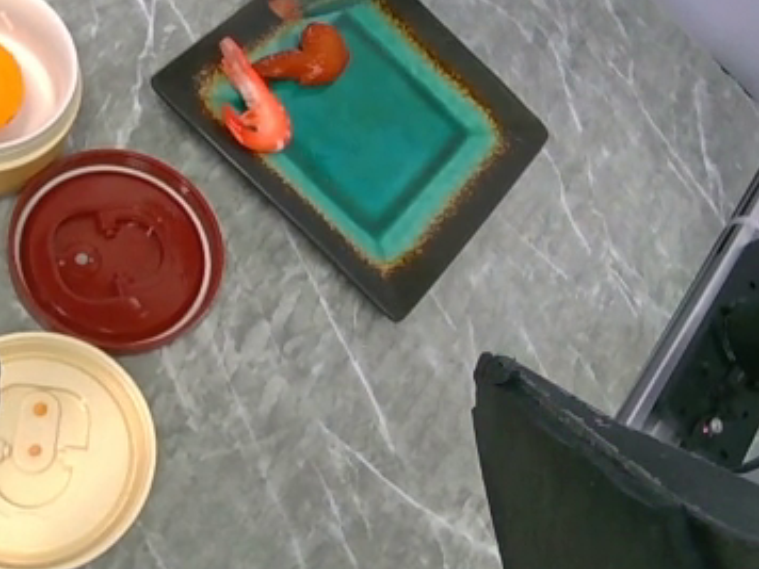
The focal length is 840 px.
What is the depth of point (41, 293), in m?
0.44
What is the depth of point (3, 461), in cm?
40.5
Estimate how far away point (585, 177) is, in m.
0.62
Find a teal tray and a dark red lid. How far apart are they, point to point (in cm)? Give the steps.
Teal tray: pixel (412, 145), depth ≈ 56.1 cm
Dark red lid: pixel (114, 241), depth ≈ 46.8 cm
Gap across the image ≈ 19.5 cm
Depth gap = 56.1 - 46.8 = 9.3 cm
Total distance = sqrt(gap across the image^2 + depth gap^2) = sqrt(19.5^2 + 9.3^2) = 21.6 cm
